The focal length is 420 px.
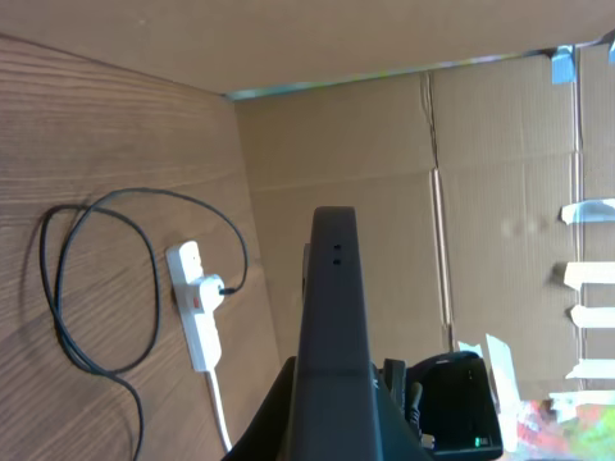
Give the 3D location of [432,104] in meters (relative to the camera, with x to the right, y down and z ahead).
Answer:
(0.272, -0.274, 0.885)

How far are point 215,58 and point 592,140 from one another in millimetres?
769

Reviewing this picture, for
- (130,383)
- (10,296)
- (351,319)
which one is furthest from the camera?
(130,383)

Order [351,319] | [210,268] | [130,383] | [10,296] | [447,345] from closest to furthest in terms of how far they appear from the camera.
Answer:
[351,319] → [10,296] → [130,383] → [210,268] → [447,345]

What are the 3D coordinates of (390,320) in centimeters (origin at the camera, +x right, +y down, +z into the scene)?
(20.5, 22.3, 101.4)

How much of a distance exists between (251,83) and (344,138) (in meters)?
0.24

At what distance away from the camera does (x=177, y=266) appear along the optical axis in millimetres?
639

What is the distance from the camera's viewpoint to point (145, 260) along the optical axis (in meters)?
0.59

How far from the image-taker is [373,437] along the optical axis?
6.2 cm

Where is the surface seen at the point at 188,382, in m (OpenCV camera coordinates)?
(-0.182, 0.235, 0.657)

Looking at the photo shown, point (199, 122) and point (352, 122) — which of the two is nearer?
point (199, 122)

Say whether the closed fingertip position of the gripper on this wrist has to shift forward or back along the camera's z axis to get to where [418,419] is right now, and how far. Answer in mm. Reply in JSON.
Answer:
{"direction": "forward", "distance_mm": 156}

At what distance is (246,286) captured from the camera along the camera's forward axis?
93.1cm

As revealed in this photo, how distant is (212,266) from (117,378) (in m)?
0.30

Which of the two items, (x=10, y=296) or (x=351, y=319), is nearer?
(x=351, y=319)

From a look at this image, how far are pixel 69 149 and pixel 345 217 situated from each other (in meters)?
0.46

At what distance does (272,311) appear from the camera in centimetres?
107.3

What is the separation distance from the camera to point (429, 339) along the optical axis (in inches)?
39.55

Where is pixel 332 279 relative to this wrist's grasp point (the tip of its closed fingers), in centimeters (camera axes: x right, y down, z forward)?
(0.0, -2.2, 0.1)

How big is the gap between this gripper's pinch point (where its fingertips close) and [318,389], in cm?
2.6

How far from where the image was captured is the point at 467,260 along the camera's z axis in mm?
944

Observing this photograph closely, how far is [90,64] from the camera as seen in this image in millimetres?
525

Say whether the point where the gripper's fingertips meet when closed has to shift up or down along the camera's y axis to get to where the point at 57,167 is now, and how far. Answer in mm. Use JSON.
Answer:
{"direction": "up", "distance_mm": 101}

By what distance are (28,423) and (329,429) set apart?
0.44 meters

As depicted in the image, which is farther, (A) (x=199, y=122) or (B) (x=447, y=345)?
(B) (x=447, y=345)

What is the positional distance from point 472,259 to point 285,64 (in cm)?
59.5

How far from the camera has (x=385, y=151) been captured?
3.048ft
